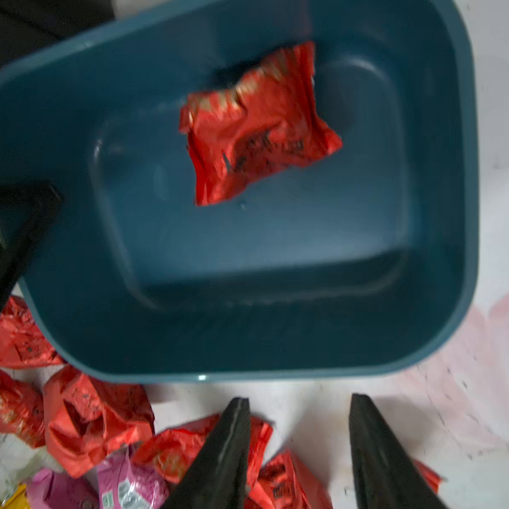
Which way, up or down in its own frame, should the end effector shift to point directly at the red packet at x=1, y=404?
down

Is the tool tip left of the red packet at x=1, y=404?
no

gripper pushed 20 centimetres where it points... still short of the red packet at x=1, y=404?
no

